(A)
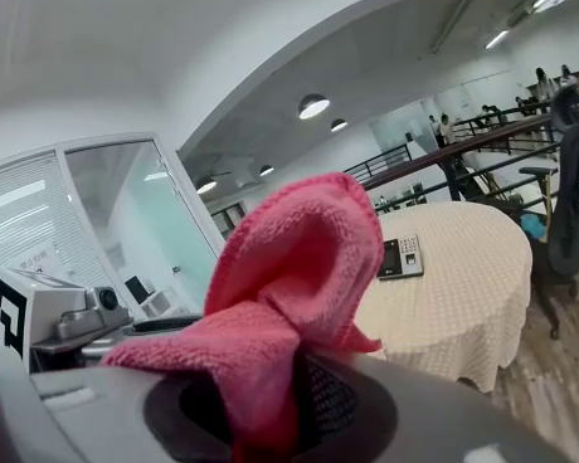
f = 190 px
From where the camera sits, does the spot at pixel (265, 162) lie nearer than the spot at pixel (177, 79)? Nope
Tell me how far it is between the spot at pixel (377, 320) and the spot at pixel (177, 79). It's about 2.89 m.
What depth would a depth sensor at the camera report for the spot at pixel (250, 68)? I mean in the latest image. It's 1.39 m away.
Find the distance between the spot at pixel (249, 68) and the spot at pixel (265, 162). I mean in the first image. I'd say 6.10 m.
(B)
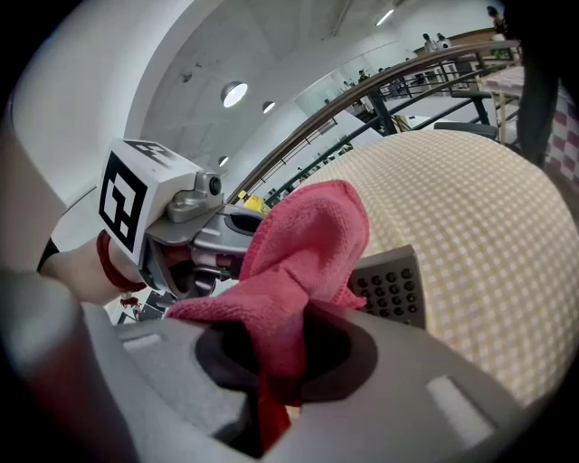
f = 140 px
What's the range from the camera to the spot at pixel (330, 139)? 6.19 m.
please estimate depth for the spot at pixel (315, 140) It's 6.23 m away.
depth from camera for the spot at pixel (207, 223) 0.12 m from the camera.
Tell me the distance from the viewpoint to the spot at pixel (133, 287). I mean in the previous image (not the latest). Close to 1.28 m.
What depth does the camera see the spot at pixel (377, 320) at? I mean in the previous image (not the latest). Estimated at 0.54 m.
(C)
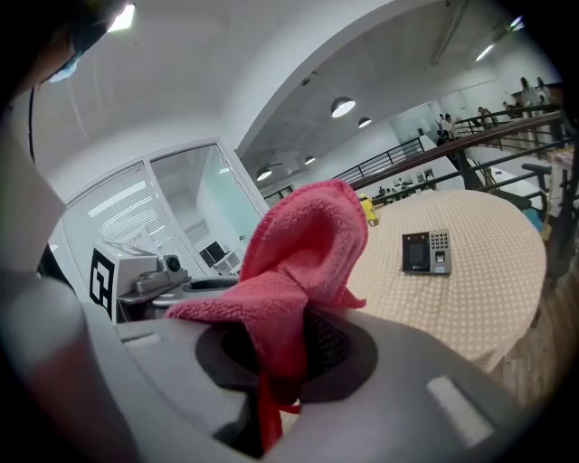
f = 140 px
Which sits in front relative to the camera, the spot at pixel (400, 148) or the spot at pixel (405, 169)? the spot at pixel (405, 169)
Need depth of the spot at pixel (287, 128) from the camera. Depth: 4.55 m.
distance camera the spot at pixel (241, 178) Roughly 1.89 m.
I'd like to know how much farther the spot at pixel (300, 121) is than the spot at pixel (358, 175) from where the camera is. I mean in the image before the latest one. I'd say 5.14 m.
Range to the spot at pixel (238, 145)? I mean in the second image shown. Maybe 5.86 m.
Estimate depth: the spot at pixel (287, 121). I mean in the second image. I'd say 5.58 m.
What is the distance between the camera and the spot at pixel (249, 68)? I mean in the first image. Approximately 1.39 m.
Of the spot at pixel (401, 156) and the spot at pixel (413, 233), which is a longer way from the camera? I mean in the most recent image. The spot at pixel (401, 156), it's more distant.
